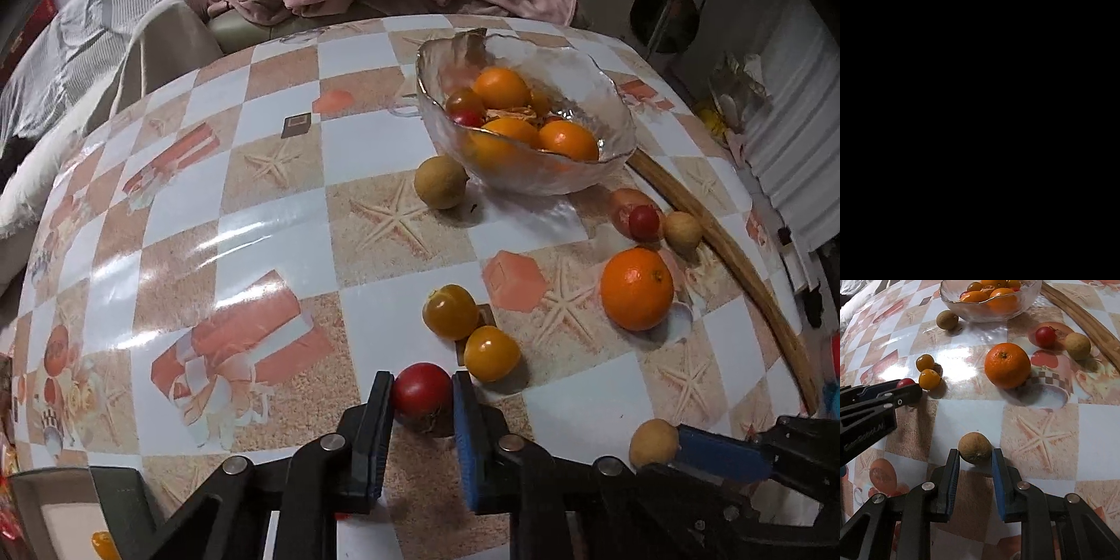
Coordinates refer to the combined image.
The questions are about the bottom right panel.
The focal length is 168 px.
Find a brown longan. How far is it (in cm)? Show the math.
Position in the image: (974, 448)
Edges: (968, 462), (982, 434)
Size in pixels = sqrt((982 - 968)^2 + (462 - 434)^2) = 31 px
Real size: about 2.3 cm
Distance from the camera = focal length * real size / size in pixels = 168 * 2.3 / 31 = 12.5 cm
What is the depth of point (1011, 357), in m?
0.119
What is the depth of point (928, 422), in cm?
16.3
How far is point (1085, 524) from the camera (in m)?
0.048
